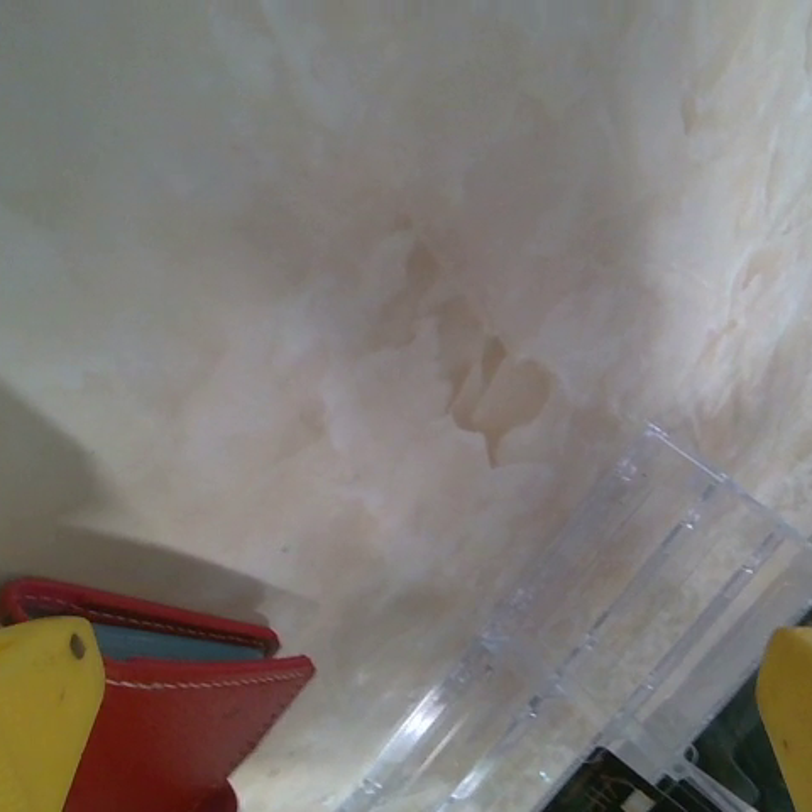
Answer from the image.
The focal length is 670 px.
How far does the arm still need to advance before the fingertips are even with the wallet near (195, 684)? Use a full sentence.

Projected onto the approach axis, the distance from the fingertips to the wallet near (195, 684) comes to 1.6 cm.

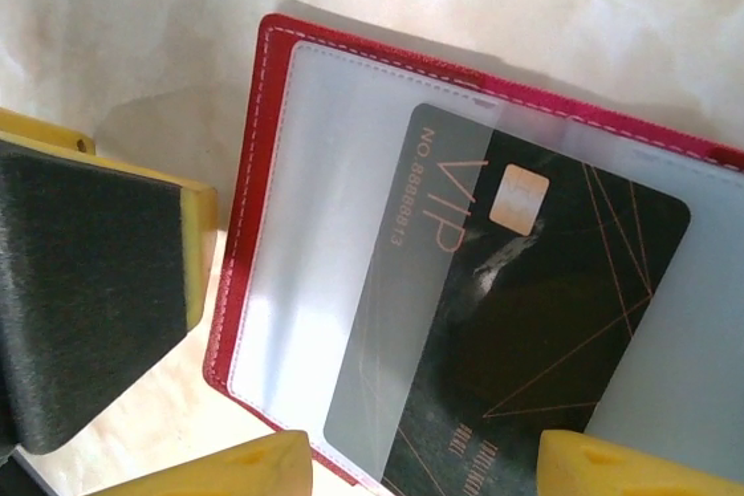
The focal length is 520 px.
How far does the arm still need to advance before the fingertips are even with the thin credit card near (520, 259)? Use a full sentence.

Projected onto the approach axis, the distance from the fingertips to the thin credit card near (520, 259) comes to 2.2 cm.

